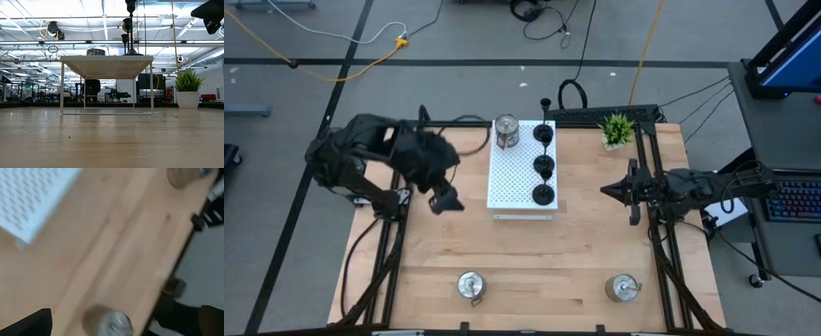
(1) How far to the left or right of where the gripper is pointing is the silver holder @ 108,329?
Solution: Measured left/right from the fingertips, the silver holder @ 108,329 sits 0.4 cm to the left.
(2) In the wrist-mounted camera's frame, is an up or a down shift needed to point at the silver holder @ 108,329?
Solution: For the jaws to point directly at the silver holder @ 108,329, the camera frame direction is down.
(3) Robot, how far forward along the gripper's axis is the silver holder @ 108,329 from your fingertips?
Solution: The fingertips would come level with the silver holder @ 108,329 after a forward move of 24.6 cm.
